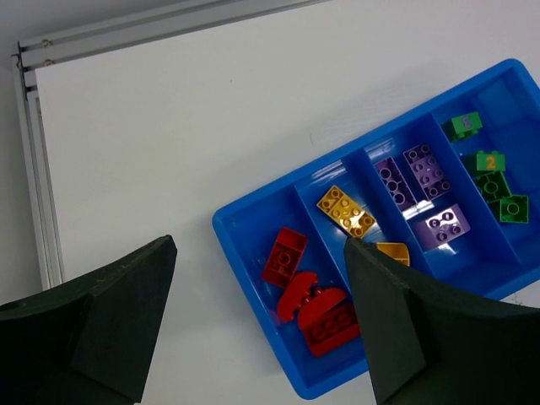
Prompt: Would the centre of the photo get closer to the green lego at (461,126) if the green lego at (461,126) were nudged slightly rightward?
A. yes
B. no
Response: B

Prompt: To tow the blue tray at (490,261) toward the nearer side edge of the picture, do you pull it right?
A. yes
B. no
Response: A

